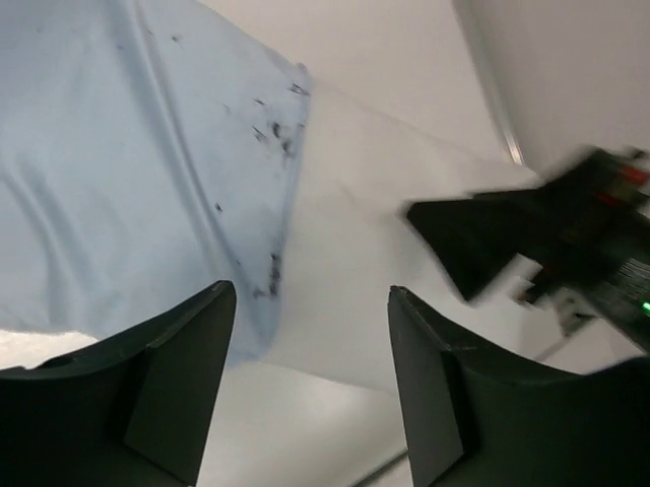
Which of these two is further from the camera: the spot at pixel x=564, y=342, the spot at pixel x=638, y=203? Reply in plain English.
Of the pair the spot at pixel x=564, y=342 and the spot at pixel x=638, y=203, the one farther out is the spot at pixel x=564, y=342.

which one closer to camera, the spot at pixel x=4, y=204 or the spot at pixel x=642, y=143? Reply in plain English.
Out of the spot at pixel x=4, y=204 and the spot at pixel x=642, y=143, closest to the camera is the spot at pixel x=4, y=204.

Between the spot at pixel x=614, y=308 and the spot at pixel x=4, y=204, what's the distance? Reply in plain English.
Measured in 3D, the distance from the spot at pixel x=614, y=308 to the spot at pixel x=4, y=204 is 0.368 m.

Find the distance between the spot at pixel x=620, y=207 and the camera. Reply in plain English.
In camera coordinates, the spot at pixel x=620, y=207 has a depth of 0.184 m.

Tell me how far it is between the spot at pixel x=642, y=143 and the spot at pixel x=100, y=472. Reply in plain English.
In the real scene, the spot at pixel x=642, y=143 and the spot at pixel x=100, y=472 are separated by 0.742 m, point to point.

